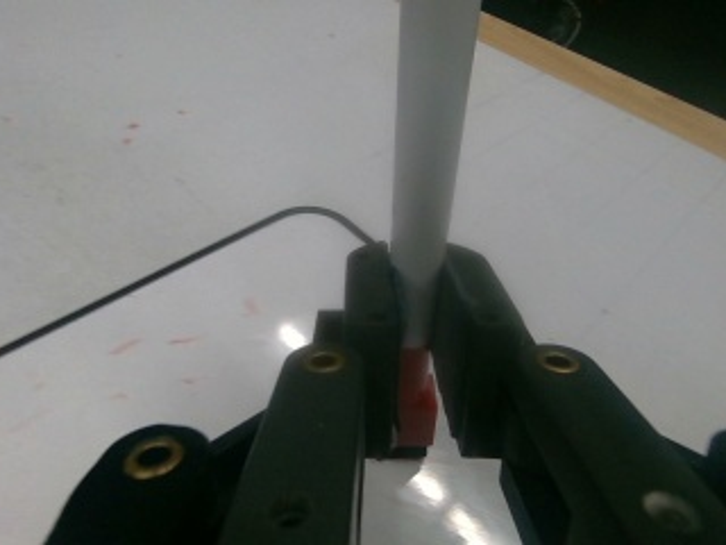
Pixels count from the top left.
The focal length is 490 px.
| foreground pick, the point at (169, 362) vs the point at (307, 278) | the point at (169, 362) |
| the point at (459, 191) camera distance | 220 millimetres |
| larger camera distance the point at (48, 409) or the point at (171, 178) | the point at (171, 178) |
| the point at (702, 380) vs the point at (35, 437) closest | the point at (35, 437) |
| range the point at (459, 191) to the point at (702, 380) | 116 millimetres |
